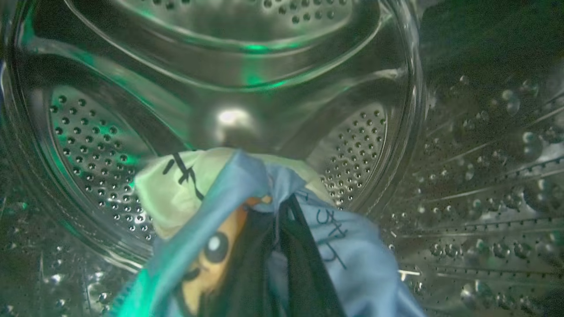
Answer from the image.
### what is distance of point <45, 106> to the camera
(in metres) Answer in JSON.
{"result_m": 0.220}

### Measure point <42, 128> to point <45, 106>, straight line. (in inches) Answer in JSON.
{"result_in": 1.0}

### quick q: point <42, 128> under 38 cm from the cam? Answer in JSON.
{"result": true}

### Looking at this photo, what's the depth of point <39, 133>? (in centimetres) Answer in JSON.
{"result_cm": 22.2}

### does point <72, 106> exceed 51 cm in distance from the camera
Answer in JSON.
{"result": false}

